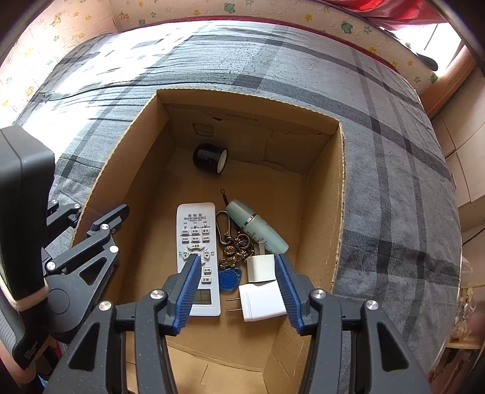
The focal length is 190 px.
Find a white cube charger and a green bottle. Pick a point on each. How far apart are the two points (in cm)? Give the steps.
White cube charger: pixel (261, 268), depth ≈ 19.0 cm
Green bottle: pixel (258, 230), depth ≈ 20.9 cm
Gap in the image plane ≈ 3.8 cm
Depth gap = 20.9 − 19.0 = 1.9 cm
Straight-line distance = √(gap in the image plane² + depth gap²) = √(3.8² + 1.9²) = 4.2 cm
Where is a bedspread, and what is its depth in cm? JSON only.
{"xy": [394, 182], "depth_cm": 26.3}
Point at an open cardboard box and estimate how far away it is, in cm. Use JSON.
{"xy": [249, 97], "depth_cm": 16.7}
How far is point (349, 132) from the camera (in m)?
0.296
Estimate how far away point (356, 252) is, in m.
0.223
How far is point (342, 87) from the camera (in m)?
0.352
